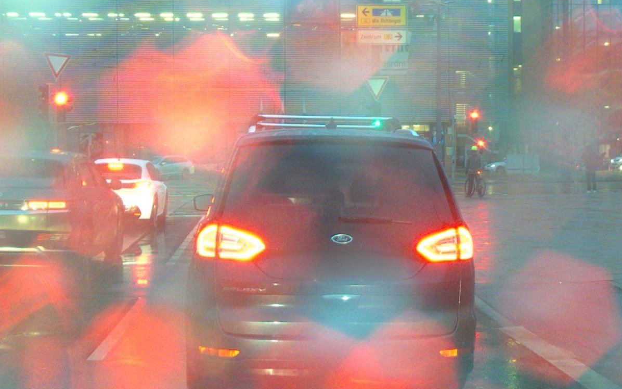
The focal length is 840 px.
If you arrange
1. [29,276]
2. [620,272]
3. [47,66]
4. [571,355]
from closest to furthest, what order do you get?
1. [571,355]
2. [29,276]
3. [620,272]
4. [47,66]

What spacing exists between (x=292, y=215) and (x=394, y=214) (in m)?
0.58

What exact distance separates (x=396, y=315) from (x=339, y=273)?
1.26 feet

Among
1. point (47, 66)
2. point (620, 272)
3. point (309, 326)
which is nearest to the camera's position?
point (309, 326)

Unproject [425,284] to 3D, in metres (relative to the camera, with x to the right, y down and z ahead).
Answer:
(0.64, 0.48, 4.72)

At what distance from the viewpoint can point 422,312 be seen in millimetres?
4727

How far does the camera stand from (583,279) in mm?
10336

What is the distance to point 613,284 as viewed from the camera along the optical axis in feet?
32.7

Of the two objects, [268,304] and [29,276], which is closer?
[268,304]

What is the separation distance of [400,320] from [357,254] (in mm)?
437

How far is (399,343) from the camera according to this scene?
4713mm

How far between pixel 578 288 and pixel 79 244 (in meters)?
5.84

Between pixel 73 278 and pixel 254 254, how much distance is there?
18.8 ft

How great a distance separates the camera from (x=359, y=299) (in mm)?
4679

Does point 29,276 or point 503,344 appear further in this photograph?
point 29,276

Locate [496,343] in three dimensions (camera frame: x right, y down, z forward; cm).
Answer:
(105, 80, 475)

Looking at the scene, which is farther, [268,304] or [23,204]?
[23,204]

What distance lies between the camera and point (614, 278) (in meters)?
10.4

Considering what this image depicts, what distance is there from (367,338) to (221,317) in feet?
2.66

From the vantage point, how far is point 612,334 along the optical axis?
7.62 m

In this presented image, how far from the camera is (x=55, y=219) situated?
9.84m

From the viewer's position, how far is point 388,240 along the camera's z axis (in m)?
4.71

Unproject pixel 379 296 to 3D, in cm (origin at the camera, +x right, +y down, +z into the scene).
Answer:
(39, 54, 474)
